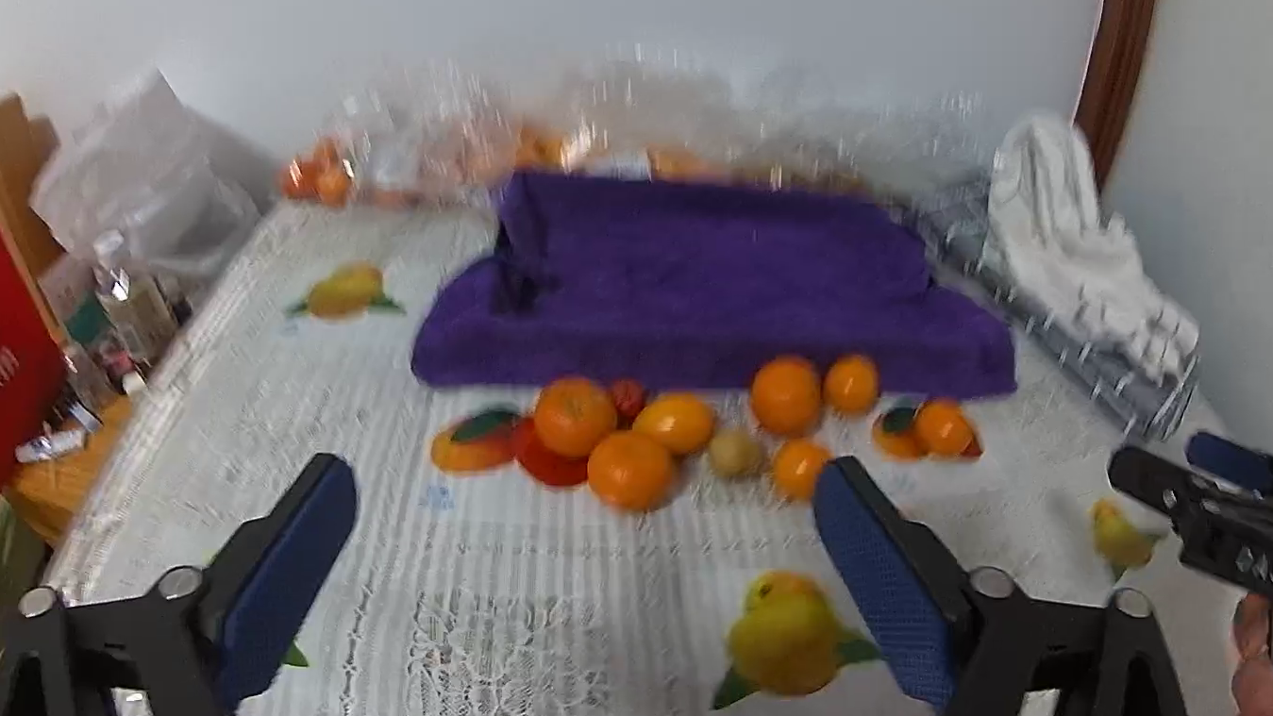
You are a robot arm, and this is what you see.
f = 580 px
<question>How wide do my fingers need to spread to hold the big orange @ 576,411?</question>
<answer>4.0 cm</answer>
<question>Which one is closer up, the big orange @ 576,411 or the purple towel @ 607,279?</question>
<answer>The big orange</answer>
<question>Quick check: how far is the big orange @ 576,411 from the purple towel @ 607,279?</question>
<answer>14.8 cm</answer>
